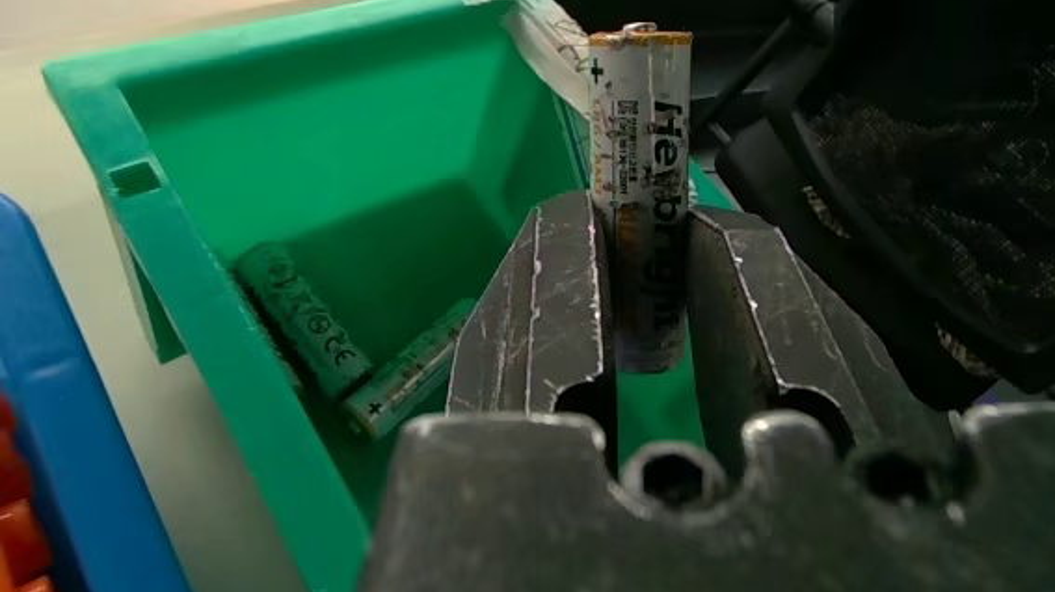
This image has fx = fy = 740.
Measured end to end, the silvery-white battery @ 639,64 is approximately 4.8 cm.
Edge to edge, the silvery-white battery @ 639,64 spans 1.3 cm.
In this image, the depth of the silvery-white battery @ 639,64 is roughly 9.3 cm.
